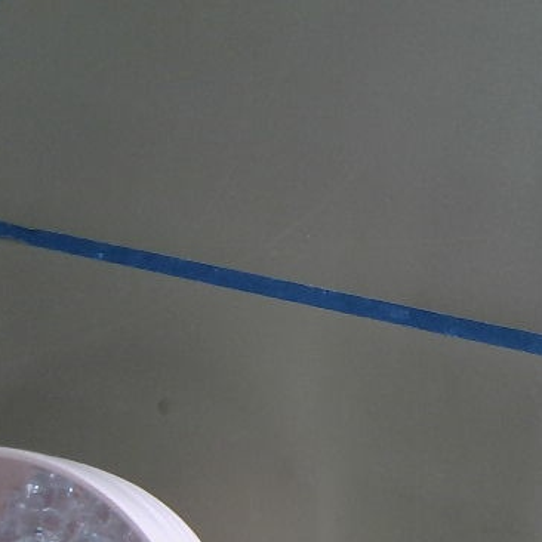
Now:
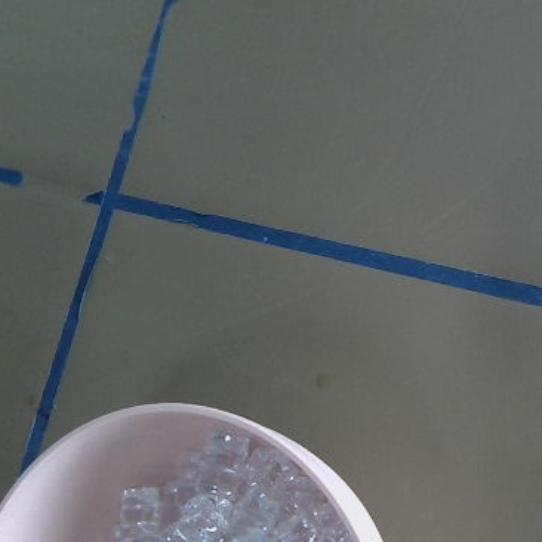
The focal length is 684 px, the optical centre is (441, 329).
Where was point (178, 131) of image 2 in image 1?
[2, 139]
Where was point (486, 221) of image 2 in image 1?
[333, 235]
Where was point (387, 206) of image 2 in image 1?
[230, 220]
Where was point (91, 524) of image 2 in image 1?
out of view
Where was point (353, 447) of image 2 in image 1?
[199, 476]
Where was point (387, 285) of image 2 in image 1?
[231, 303]
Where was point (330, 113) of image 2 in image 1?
[168, 121]
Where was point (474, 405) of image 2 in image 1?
[324, 426]
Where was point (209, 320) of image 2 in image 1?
[40, 344]
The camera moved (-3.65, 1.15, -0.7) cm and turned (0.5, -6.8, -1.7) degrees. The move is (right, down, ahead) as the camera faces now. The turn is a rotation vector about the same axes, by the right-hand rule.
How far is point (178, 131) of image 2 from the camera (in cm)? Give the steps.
Match in image 1: (2, 139)
Lens distortion: small
With the camera's turn undone = (2, 139) rotated by (-0.5, 6.8, 1.7) degrees = (115, 146)
Parallax in x = 115 - 178 = -63 px
Pixels from centre = 115 - 441 = -326 px
Depth = (focal length * move right - pixels from centre * move ahead) / parallax = (684 * (-3.65) - (-326) * (-0.7)) / (-63) = (-2496.6 - 228.2) / (-63) = -2724.8 / (-63) = 43.3 cm
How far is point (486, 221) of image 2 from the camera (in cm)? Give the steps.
Match in image 1: (333, 235)
Lens distortion: small
With the camera's turn undone = (333, 235) rotated by (-0.5, 6.8, 1.7) degrees = (418, 240)
Parallax in x = 418 - 486 = -68 px
Pixels from centre = 418 - 441 = -23 px
Depth = (focal length * move right - pixels from centre * move ahead) / parallax = (684 * (-3.65) - (-23) * (-0.7)) / (-68) = (-2496.6 - 16.1) / (-68) = -2512.7 / (-68) = 37.0 cm
